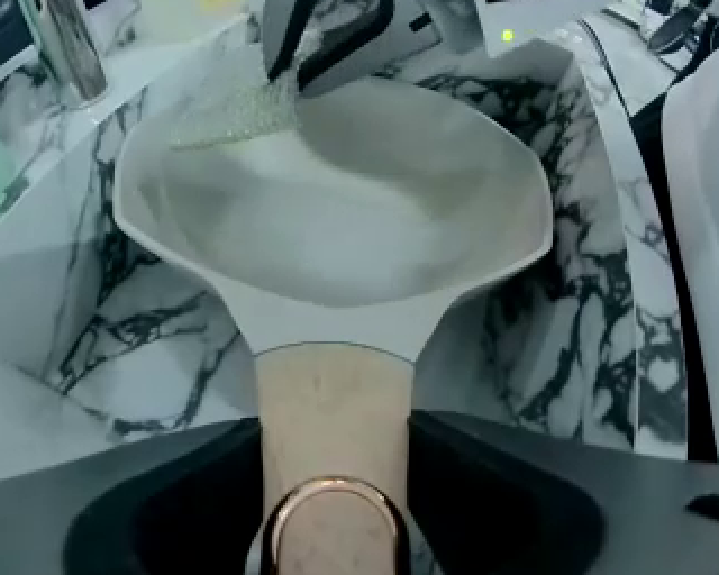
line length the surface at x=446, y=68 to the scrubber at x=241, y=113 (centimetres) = 22.8
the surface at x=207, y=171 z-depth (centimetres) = 28.0
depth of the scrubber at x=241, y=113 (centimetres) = 17.4
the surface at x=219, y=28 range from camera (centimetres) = 25.5
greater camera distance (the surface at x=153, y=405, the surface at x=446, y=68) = surface at x=446, y=68
